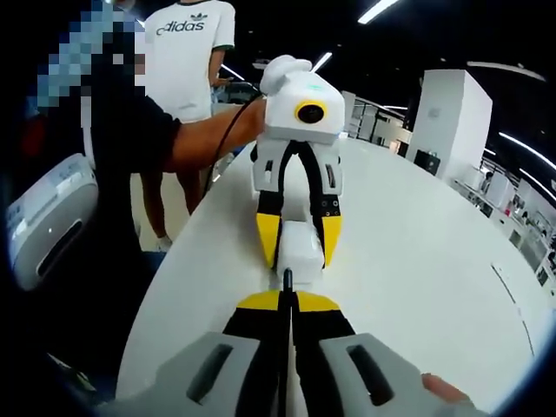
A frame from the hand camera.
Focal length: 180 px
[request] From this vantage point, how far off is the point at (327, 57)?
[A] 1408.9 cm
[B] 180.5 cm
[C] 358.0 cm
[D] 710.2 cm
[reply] [C] 358.0 cm
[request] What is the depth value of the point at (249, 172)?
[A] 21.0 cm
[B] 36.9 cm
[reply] [B] 36.9 cm
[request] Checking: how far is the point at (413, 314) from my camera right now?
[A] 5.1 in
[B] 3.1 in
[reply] [A] 5.1 in
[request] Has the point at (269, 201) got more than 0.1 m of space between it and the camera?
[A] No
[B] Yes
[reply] [B] Yes
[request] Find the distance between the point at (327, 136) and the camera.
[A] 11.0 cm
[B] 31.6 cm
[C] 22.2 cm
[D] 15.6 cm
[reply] [D] 15.6 cm
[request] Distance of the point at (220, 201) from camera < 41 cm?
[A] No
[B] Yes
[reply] [B] Yes
